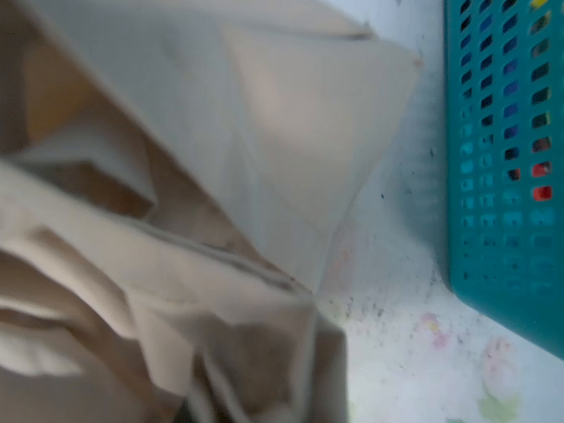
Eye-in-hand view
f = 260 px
Where's the teal perforated basket at pixel 533,248 relative to you, gripper frame, all three ways (m)? Answer: 0.141 metres to the right; 0.021 metres up; 0.047 metres forward.
